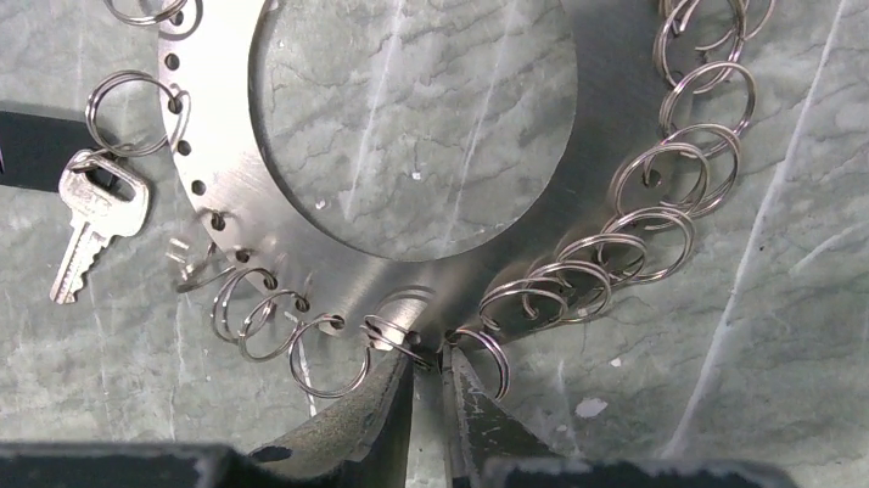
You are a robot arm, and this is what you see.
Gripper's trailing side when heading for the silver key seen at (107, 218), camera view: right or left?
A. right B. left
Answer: A
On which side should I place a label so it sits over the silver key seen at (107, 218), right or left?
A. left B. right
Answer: A
